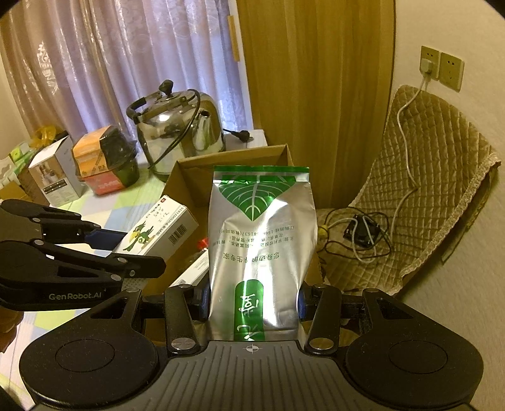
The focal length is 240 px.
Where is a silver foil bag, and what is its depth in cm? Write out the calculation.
Location: (262, 227)
Edge pixels: (208, 253), (313, 253)
Size in the image = 313 − 208 = 105 px
Physical size ≈ 5.6 cm
Distance = focal length × physical size ÷ size in the image = 240 × 5.6 ÷ 105 = 12.8 cm
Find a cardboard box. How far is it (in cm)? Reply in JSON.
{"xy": [234, 158], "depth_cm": 42.1}
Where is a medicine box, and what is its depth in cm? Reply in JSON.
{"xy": [156, 229], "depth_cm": 19.0}
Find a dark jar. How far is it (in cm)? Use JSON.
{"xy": [107, 158], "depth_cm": 51.3}
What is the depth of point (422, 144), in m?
0.50
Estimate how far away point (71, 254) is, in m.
0.11
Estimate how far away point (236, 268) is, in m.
0.12
